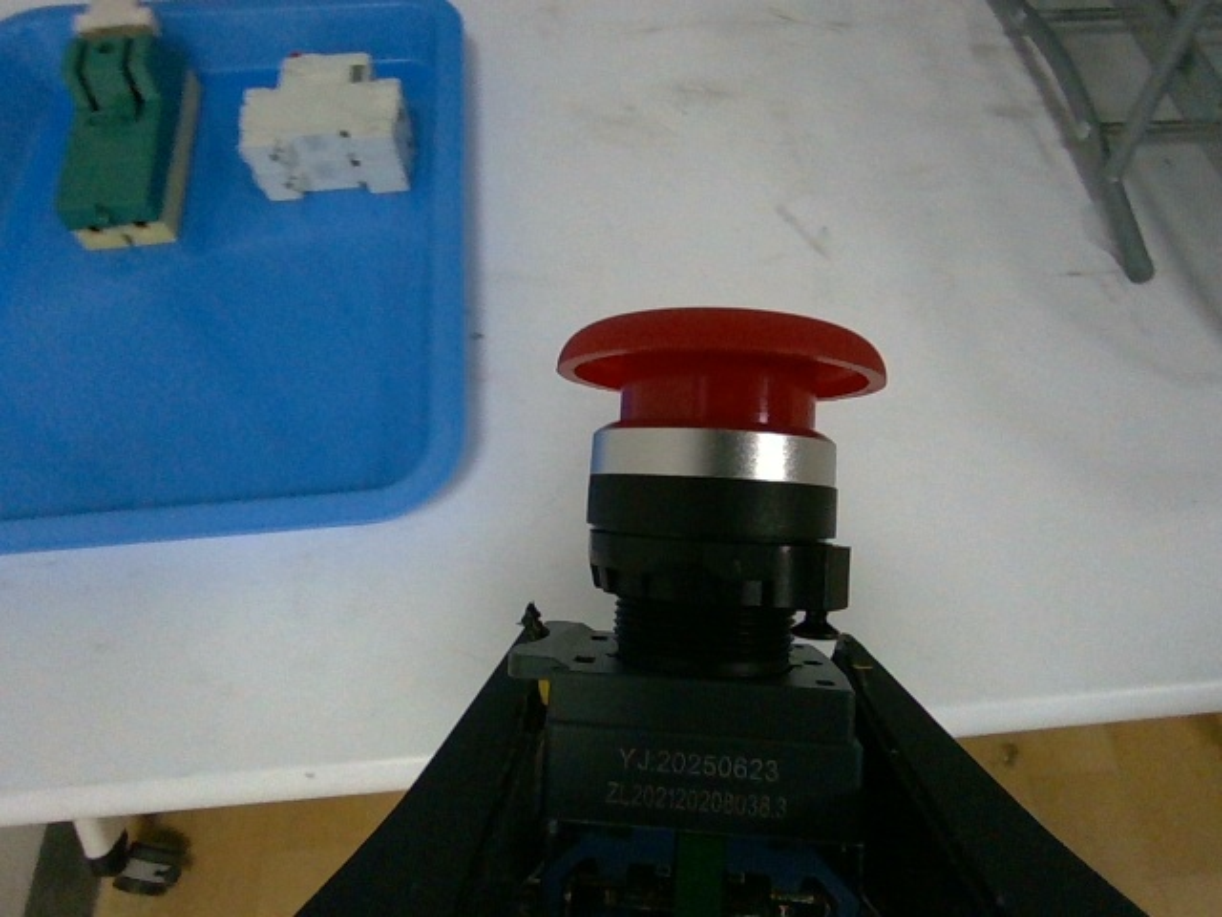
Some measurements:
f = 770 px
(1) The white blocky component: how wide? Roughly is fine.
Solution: Looks like 0.08 m.
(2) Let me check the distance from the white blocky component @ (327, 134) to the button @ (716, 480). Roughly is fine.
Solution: It comes to 0.37 m.
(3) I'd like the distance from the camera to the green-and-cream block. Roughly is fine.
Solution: The camera is 0.37 m from the green-and-cream block.
